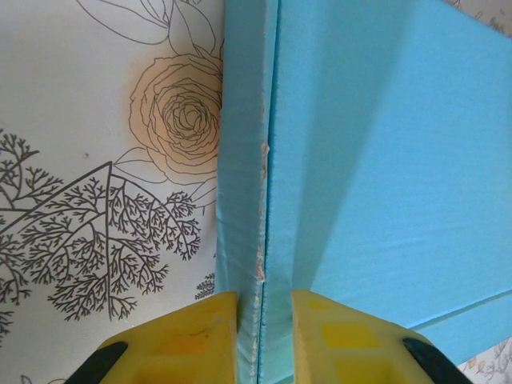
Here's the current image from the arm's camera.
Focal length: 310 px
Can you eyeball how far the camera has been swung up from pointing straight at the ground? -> 31°
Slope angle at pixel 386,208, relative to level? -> 3°
